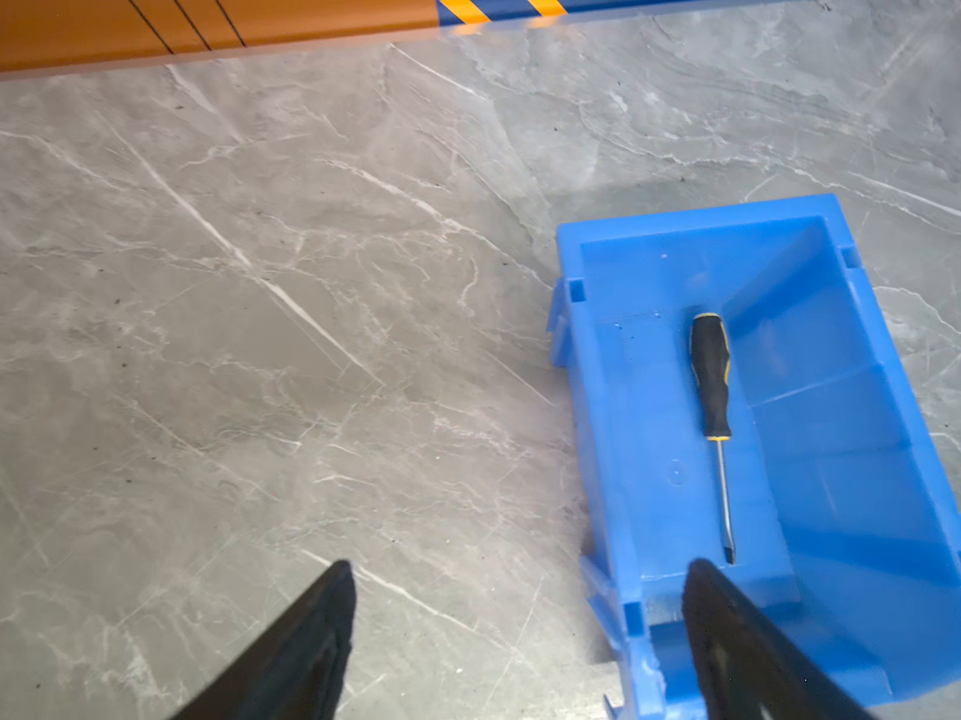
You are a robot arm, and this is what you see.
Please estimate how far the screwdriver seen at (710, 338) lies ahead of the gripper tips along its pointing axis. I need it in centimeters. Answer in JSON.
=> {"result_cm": 20.4}
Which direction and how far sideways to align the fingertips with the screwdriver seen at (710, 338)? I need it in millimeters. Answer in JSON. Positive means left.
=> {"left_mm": -138}
